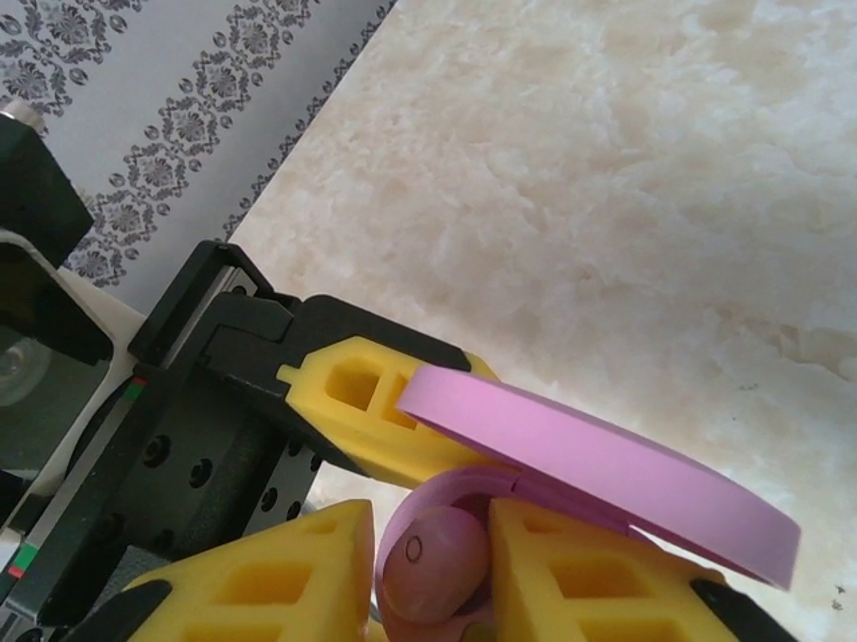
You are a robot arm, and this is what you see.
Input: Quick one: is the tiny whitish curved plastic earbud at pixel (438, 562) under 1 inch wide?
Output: Yes
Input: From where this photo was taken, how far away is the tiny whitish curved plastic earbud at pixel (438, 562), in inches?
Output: 3.3 inches
